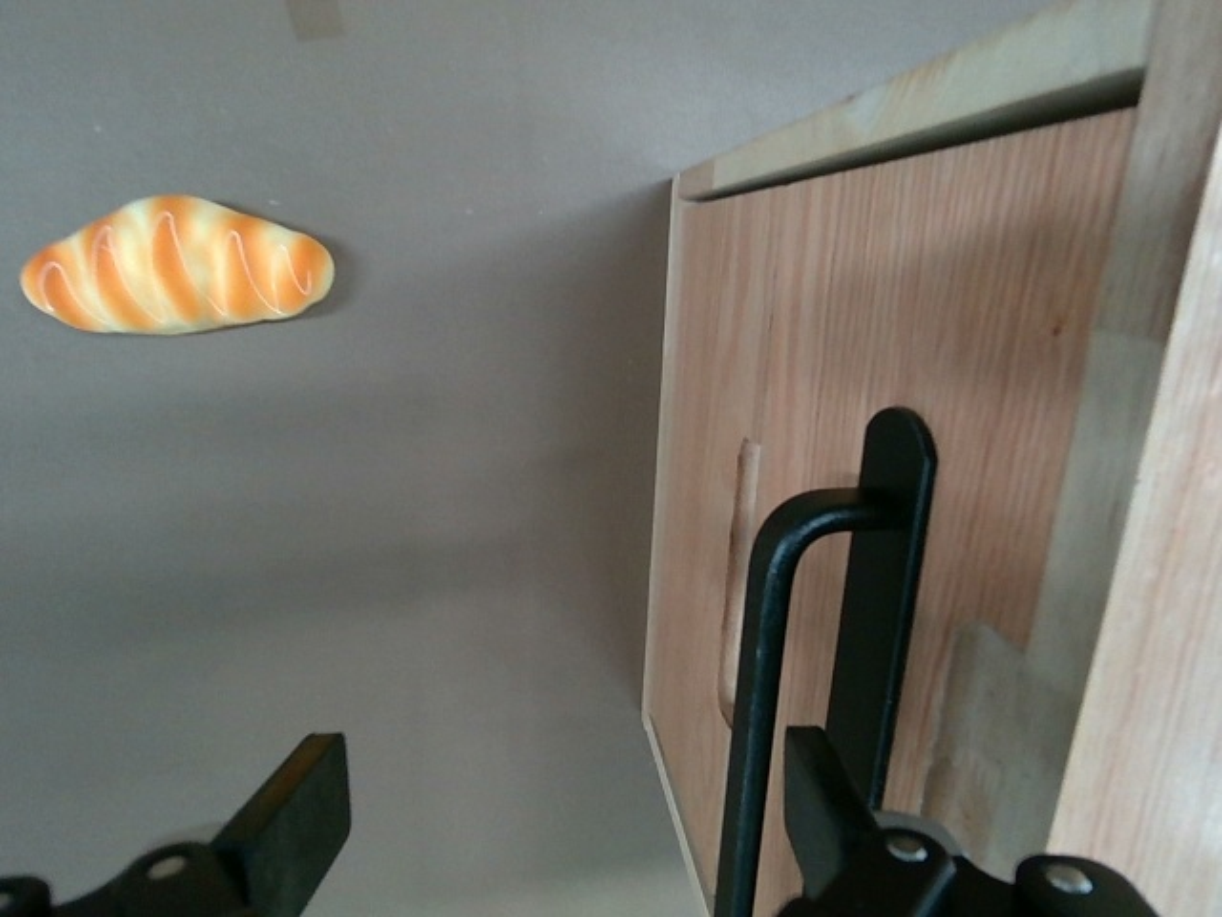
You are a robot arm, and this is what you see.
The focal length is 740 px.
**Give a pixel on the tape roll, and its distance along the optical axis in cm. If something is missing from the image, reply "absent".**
absent

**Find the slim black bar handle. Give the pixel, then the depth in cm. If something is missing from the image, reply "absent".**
[764, 669], 19.0 centimeters

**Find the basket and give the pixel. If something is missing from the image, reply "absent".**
absent

